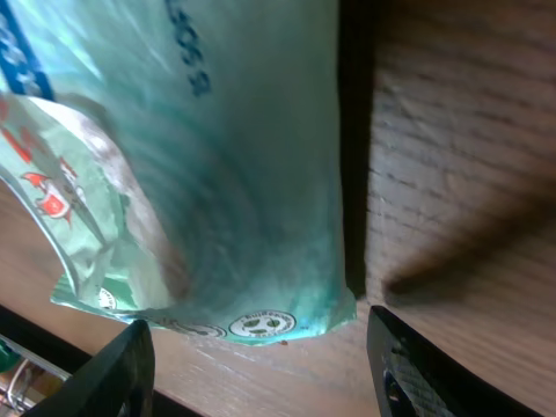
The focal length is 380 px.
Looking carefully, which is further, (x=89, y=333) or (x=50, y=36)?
(x=89, y=333)

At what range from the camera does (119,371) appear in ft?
0.23

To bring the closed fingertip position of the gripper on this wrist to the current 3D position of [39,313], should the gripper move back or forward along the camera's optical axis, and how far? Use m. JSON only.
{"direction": "forward", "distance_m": 0.184}

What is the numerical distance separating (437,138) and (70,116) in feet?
0.18

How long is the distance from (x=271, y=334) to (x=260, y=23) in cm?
6.0

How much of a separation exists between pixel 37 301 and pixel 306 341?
220 mm

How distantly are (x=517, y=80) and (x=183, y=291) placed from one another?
60 millimetres

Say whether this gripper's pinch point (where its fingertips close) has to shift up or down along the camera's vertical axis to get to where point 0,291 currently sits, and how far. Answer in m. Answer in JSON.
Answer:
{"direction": "down", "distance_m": 0.032}

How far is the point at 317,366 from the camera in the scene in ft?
0.47

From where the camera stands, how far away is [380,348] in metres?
0.09

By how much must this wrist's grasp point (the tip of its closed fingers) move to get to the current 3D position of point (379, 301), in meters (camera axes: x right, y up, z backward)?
(0.034, 0.010, -0.006)

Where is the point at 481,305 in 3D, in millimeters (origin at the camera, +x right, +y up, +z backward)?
(45, -22, -87)

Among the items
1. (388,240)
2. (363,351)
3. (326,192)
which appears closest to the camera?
(326,192)

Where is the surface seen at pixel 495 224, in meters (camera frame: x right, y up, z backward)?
(0.039, -0.003, -0.071)

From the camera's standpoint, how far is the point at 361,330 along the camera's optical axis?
0.12 meters

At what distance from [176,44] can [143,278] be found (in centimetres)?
4.2

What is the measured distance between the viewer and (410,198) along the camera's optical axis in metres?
0.07

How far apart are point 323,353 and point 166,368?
142 mm

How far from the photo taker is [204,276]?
64 mm

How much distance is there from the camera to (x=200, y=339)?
176 mm

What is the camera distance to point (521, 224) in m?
0.07

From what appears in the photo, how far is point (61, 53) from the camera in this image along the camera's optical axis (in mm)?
40

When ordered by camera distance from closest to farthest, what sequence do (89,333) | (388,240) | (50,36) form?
(50,36) < (388,240) < (89,333)

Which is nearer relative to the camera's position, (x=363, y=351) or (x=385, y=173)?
(x=385, y=173)

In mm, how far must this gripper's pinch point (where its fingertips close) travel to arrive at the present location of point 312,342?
44

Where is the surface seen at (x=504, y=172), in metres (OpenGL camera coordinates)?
(0.037, 0.006, -0.064)

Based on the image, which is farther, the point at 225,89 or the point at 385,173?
the point at 385,173
